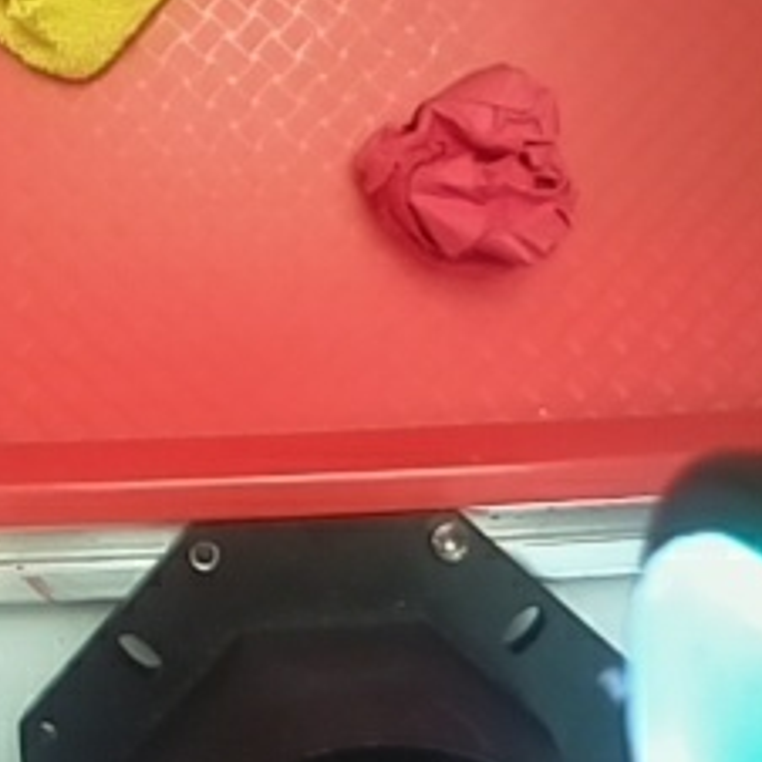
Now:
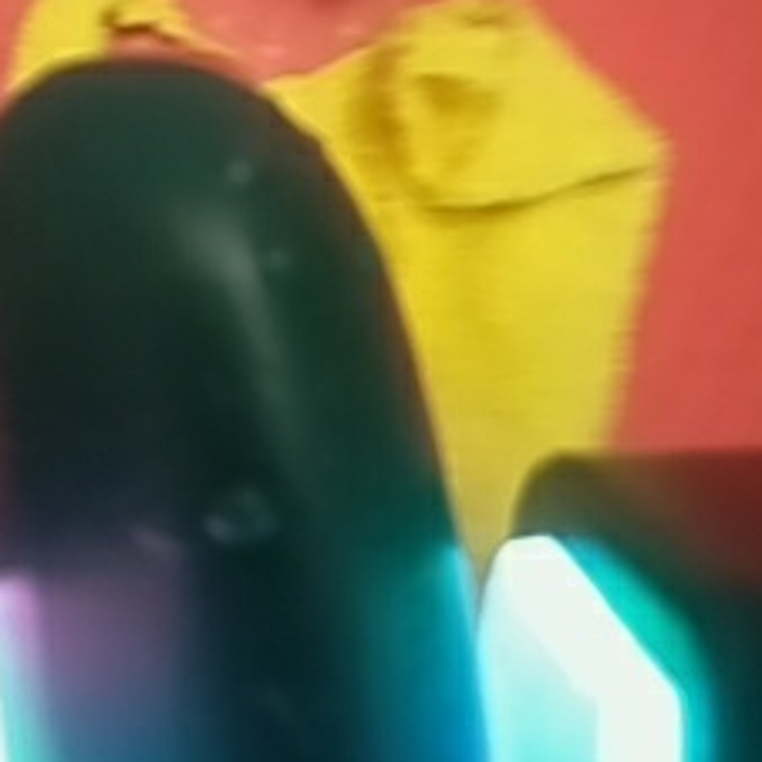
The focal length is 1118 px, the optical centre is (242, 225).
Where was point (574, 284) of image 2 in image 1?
out of view
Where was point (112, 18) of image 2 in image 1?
out of view
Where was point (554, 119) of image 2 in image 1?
out of view
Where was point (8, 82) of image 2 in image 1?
out of view
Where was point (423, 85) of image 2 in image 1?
out of view
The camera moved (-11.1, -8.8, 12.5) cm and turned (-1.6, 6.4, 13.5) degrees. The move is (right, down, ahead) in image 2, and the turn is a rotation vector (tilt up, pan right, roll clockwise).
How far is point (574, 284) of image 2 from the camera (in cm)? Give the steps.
In image 1: out of view, so can't triangulate
Depth by eye ≈ 14.7 cm
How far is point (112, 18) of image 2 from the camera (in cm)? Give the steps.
In image 1: out of view, so can't triangulate
Depth by eye ≈ 14.6 cm
